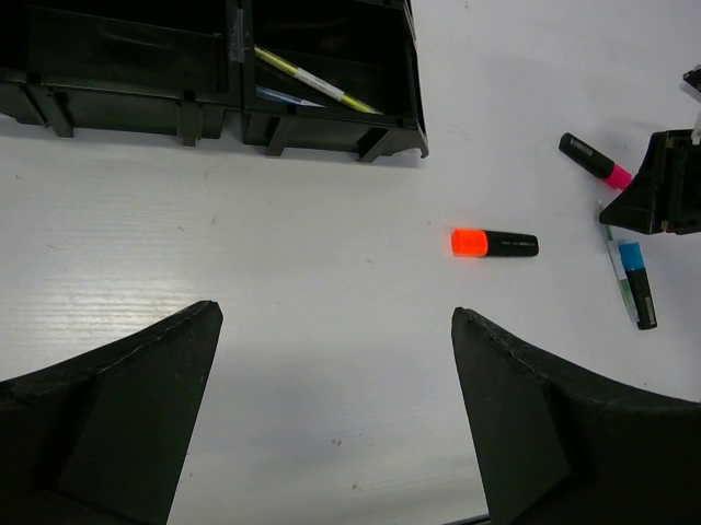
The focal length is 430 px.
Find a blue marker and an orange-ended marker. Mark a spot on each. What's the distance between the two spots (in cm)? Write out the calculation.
Blue marker: at (631, 254), depth: about 51.0 cm
Orange-ended marker: at (471, 243), depth: about 42.6 cm
Difference across the image: about 21.7 cm
Depth difference = 51.0 - 42.6 = 8.4 cm
Straight-line distance = sqrt(difference across the image^2 + depth difference^2) = sqrt(21.7^2 + 8.4^2) = 23.3 cm
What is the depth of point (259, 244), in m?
0.367
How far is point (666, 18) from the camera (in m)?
0.650
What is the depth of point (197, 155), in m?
0.361
